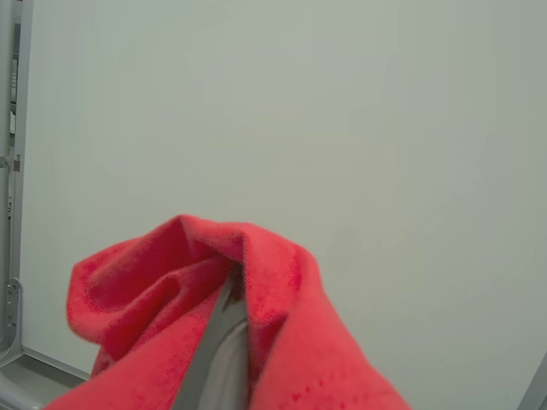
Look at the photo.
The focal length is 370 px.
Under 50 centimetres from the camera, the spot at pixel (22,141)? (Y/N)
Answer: N
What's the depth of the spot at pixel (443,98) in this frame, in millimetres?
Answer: 530
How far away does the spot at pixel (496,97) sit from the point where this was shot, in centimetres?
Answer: 51.7
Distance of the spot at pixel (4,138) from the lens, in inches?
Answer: 25.4
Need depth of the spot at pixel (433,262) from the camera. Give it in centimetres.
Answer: 57.3
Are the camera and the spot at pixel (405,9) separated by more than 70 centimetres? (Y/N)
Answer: N
